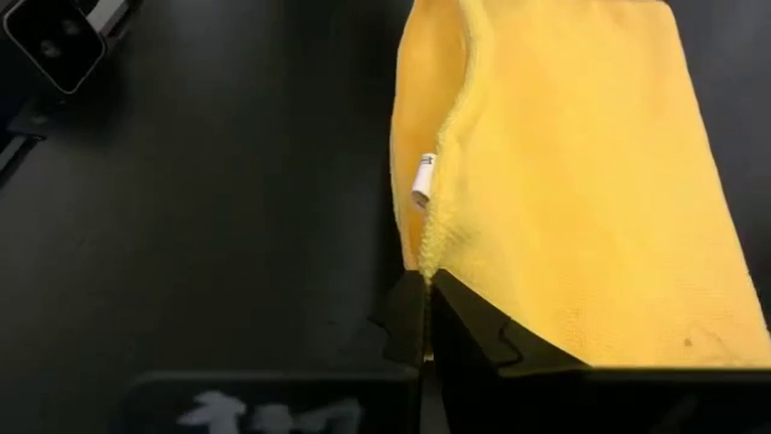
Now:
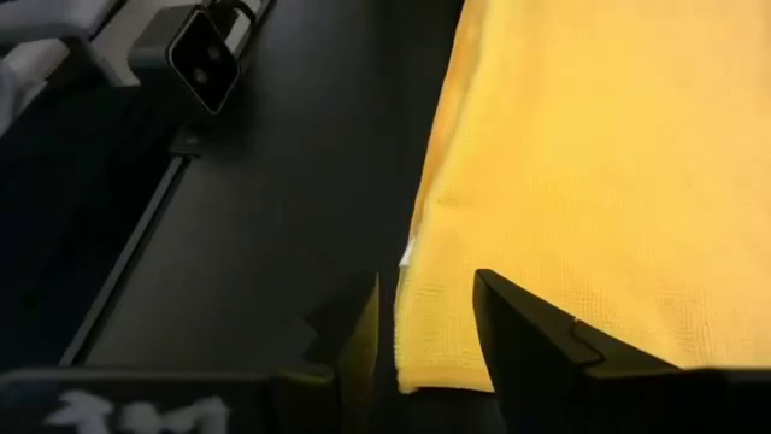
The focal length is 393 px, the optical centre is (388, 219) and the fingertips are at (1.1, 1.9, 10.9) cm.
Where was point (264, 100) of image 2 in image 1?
[136, 85]
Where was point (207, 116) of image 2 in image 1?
[59, 95]
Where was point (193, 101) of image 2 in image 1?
[39, 77]
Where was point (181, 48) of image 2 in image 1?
[22, 17]
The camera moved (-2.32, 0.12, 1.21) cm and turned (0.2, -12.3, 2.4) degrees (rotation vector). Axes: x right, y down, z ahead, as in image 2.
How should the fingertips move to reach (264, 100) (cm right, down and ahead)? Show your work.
Same point in image 1: (136, 85)
Lens distortion: small, but the parallax is too slight for a reliable depth
Depth by eye ≈ 23.1 cm
Right of the camera = (x - centre x) * depth / focal length = (264 - 388) * 23.1 / 393 = -7.3 cm
Down from the camera = (y - centre y) * depth / focal length = (100 - 219) * 23.1 / 393 = -7.0 cm
From the fingertips = (right, down, depth) - fingertips = (-7.3, -7.0, 23.1) - (1.1, 1.9, 10.9) = (-8.4, -8.9, 12.2) cm
Is that point where the fingertips would close? no
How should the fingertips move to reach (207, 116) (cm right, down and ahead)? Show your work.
Same point in image 1: (59, 95)
Lens distortion: small, but the parallax is too slight for a reliable depth
Depth by eye ≈ 21.9 cm
Right of the camera = (x - centre x) * depth / focal length = (207 - 388) * 21.9 / 393 = -10.1 cm
Down from the camera = (y - centre y) * depth / focal length = (116 - 219) * 21.9 / 393 = -5.7 cm
From the fingertips = (right, down, depth) - fingertips = (-10.1, -5.7, 21.9) - (1.1, 1.9, 10.9) = (-11.2, -7.6, 11.0) cm
Is that point where the fingertips would close? no
